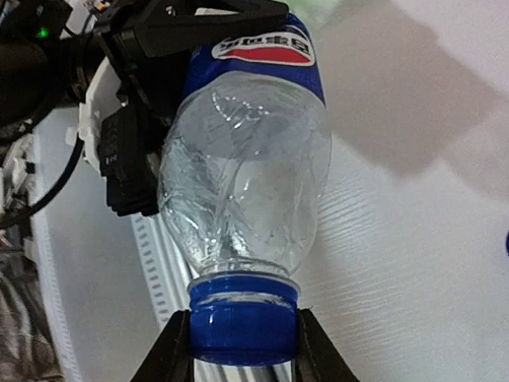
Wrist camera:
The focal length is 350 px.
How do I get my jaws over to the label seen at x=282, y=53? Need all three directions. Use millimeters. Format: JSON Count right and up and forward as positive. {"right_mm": 19, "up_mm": 63, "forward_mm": 90}
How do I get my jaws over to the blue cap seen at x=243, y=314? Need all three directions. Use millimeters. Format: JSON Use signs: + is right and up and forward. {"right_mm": 0, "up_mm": 16, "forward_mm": -7}
